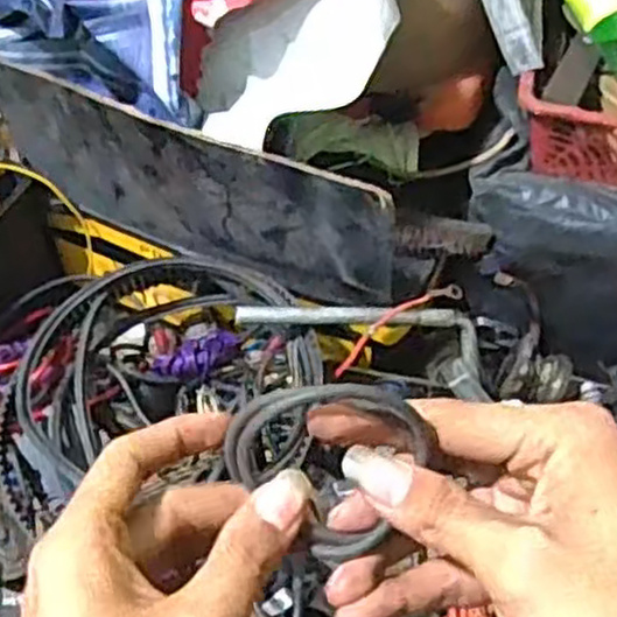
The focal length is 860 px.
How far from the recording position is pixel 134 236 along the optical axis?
864 millimetres

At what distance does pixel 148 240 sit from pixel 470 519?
628 mm

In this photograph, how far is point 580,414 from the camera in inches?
11.48

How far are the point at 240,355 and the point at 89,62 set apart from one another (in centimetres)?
31.6

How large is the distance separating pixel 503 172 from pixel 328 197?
0.20 metres

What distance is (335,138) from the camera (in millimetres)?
884

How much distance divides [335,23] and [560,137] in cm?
23.8

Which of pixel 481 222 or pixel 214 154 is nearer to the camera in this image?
pixel 214 154

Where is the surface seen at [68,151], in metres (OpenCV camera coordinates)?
(-0.232, -0.151, 0.809)

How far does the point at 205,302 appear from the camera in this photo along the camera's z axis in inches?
35.80

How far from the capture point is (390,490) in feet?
0.98

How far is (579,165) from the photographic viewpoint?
794 mm

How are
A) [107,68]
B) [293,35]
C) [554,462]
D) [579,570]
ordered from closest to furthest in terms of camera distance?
1. [579,570]
2. [554,462]
3. [293,35]
4. [107,68]

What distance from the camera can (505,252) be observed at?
0.84m

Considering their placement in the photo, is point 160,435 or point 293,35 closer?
point 160,435

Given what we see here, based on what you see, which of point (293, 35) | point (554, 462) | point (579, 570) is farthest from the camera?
point (293, 35)

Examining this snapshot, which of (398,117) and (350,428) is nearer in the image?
(350,428)

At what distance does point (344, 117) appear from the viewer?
2.824 ft

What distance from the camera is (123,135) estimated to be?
741 millimetres

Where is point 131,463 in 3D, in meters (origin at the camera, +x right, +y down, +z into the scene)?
(-0.063, 0.055, 0.307)

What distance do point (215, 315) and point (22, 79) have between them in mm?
311

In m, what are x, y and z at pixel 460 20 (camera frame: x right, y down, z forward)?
(0.135, -0.256, 0.764)

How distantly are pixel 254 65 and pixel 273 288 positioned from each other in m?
0.20
